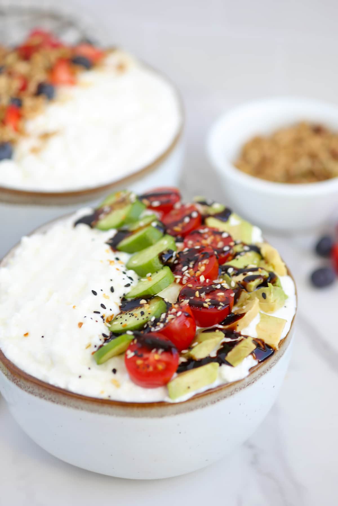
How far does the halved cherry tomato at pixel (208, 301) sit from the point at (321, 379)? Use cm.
12.1

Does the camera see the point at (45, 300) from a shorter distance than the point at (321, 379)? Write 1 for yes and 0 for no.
1

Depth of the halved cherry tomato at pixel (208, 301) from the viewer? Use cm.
40.8

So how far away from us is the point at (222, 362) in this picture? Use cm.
38.8

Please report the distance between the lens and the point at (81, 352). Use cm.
39.6

